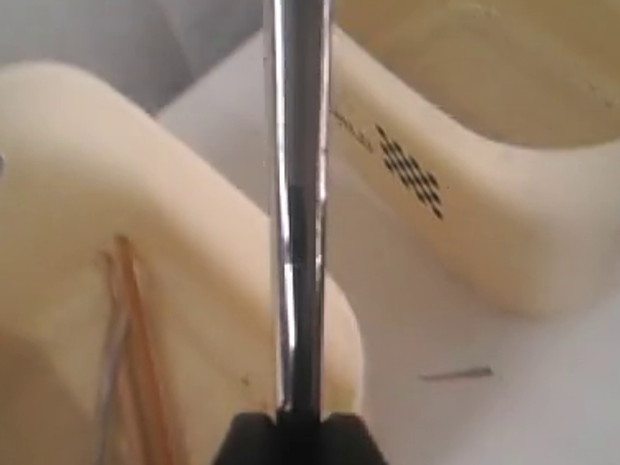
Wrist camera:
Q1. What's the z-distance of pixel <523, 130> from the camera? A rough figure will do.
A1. About 48 centimetres from the camera.

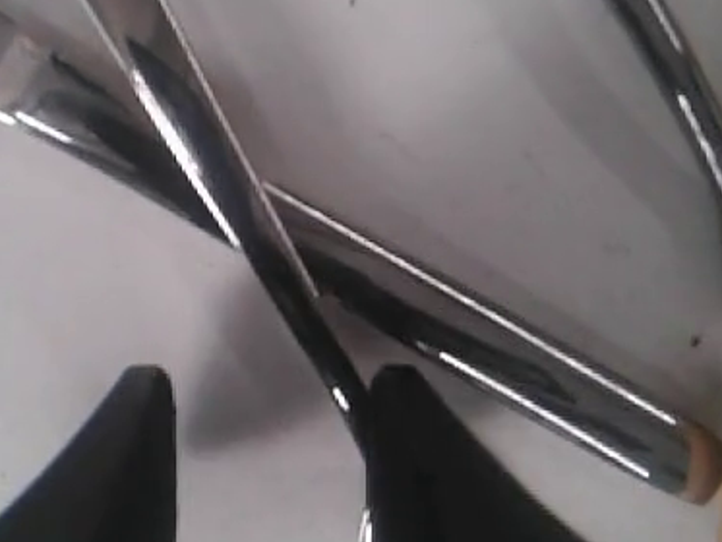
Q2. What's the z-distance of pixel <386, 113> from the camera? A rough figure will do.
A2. About 12 centimetres from the camera.

